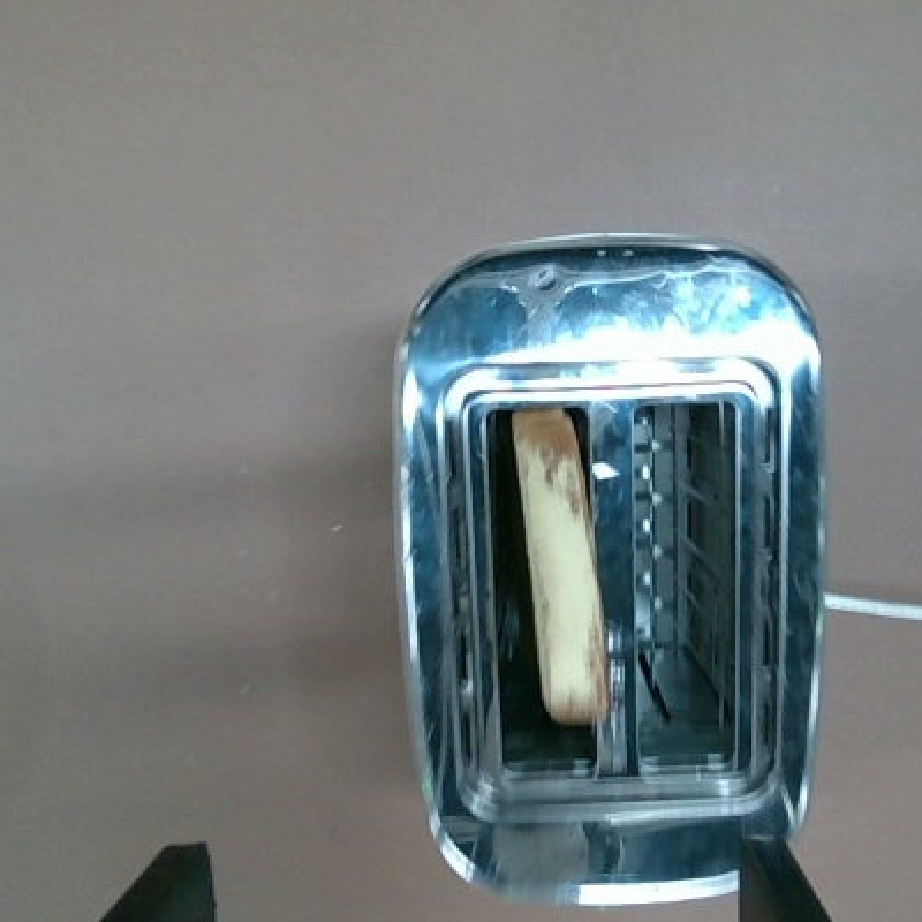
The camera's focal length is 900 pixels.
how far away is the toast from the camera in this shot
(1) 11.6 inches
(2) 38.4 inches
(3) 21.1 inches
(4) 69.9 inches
(1)
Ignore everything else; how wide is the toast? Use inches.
0.9 inches
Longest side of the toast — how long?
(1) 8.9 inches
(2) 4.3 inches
(2)
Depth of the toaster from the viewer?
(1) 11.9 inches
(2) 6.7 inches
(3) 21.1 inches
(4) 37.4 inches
(1)
